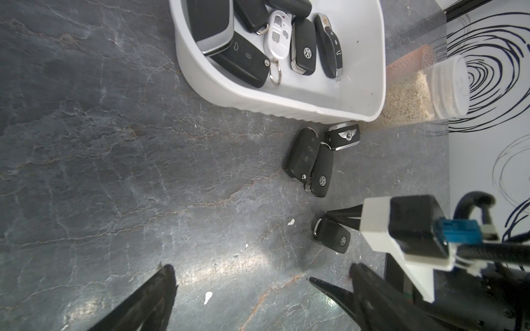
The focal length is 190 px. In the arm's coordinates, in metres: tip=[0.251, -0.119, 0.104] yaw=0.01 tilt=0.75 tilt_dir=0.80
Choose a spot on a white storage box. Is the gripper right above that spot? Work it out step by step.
White storage box: at (313, 98)
Where the gripper would land: (206, 226)
Gap right in the image ≈ 0.143 m
Gap up in the image ≈ 0.145 m
Image right, in the arm's axes = (cos(yaw), sin(yaw)) = (cos(0.01), sin(0.01)) = (1.000, 0.010)
Image up, in the arm's axes = (-sin(yaw), cos(yaw)) = (-0.010, 1.000)
Move = gap right * image right + gap up * image up = 0.143 * (1.000, 0.010) + 0.145 * (-0.010, 1.000) = (0.142, 0.146) m
Target = tip + move = (0.251, -0.119) + (0.142, 0.146) = (0.393, 0.027) m
Distance to move = sqrt(0.142^2 + 0.146^2) = 0.204 m
Lined up (within 0.02 m)? 0.204 >= 0.02, so no
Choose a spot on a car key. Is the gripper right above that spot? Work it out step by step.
Car key: at (243, 60)
Where the gripper would land: (206, 226)
Gap right in the image ≈ 0.029 m
Gap up in the image ≈ 0.152 m
Image right, in the arm's axes = (cos(yaw), sin(yaw)) = (cos(0.01), sin(0.01)) = (1.000, 0.010)
Image up, in the arm's axes = (-sin(yaw), cos(yaw)) = (-0.010, 1.000)
Move = gap right * image right + gap up * image up = 0.029 * (1.000, 0.010) + 0.152 * (-0.010, 1.000) = (0.027, 0.152) m
Target = tip + move = (0.251, -0.119) + (0.027, 0.152) = (0.278, 0.033) m
Distance to move = sqrt(0.027^2 + 0.152^2) = 0.154 m
Lined up (within 0.02 m)? 0.154 >= 0.02, so no
